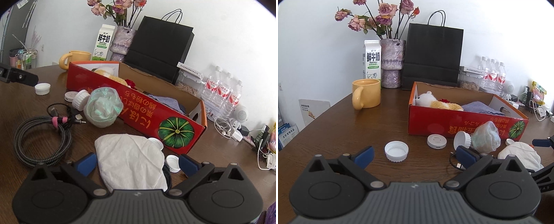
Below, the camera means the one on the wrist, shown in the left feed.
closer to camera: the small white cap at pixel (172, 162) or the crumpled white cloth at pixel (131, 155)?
The crumpled white cloth
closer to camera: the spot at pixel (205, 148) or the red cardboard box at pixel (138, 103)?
The red cardboard box at pixel (138, 103)
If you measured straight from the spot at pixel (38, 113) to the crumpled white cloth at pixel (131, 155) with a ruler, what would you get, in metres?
0.189 m
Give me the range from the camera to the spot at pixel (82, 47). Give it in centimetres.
79.0 cm
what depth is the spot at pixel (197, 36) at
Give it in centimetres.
47.1 cm
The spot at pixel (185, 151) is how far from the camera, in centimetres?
21.3 cm
